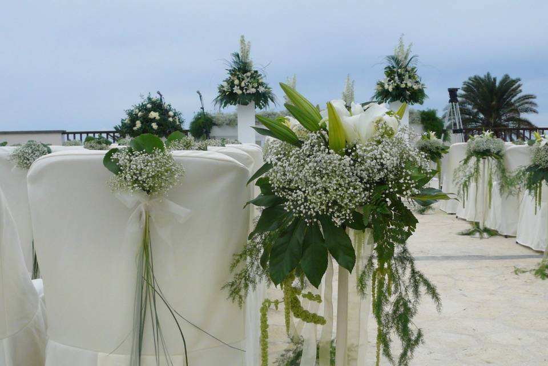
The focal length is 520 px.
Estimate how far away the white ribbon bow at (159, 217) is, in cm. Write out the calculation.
Edges: (114, 195), (189, 216)
True size ≈ 18.7 cm
Size in pixels = √((189 − 114)² + (216 − 195)²) = 78 px
Depth = focal length × true size / size in pixels = 520 × 18.7 / 78 = 124.7 cm
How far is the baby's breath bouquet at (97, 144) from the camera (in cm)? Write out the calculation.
Edges: (83, 143), (111, 143)
True size ≈ 26.6 cm
Size in pixels = 111 − 83 = 28 px
Depth = focal length × true size / size in pixels = 520 × 26.6 / 28 = 494.0 cm
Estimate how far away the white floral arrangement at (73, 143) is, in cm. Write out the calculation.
Edges: (63, 143), (82, 142)
True size ≈ 24.0 cm
Size in pixels = √((82 − 63)² + (143 − 142)²) = 19 px
Depth = focal length × true size / size in pixels = 520 × 24.0 / 19 = 656.8 cm
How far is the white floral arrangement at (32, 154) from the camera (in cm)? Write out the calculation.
Edges: (17, 166), (47, 144)
True size ≈ 18.9 cm
Size in pixels = √((47 − 17)² + (166 − 144)²) = 37 px
Depth = focal length × true size / size in pixels = 520 × 18.9 / 37 = 265.6 cm
